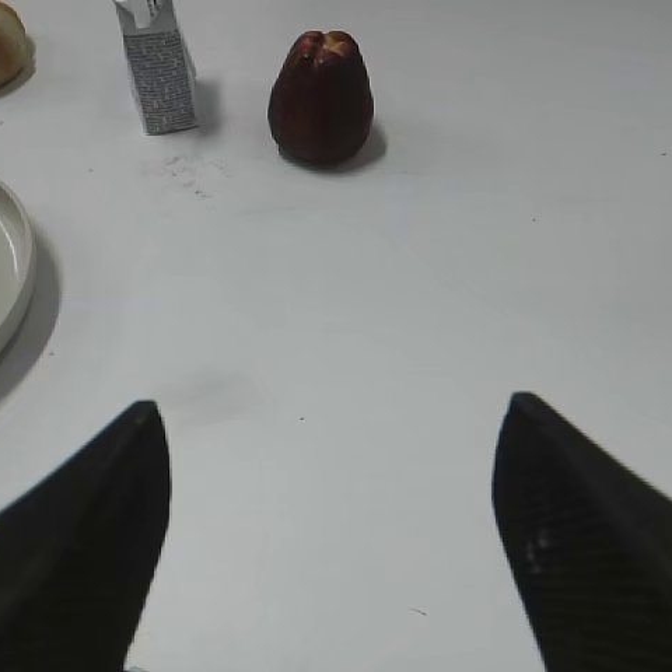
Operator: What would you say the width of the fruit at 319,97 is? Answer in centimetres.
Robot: Something like 7.4 cm.
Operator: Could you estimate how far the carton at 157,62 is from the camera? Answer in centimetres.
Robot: 49.3 cm, roughly.
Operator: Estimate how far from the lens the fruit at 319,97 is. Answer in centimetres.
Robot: Depth: 47.0 cm.
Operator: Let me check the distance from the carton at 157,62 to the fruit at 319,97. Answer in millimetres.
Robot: It comes to 123 mm.
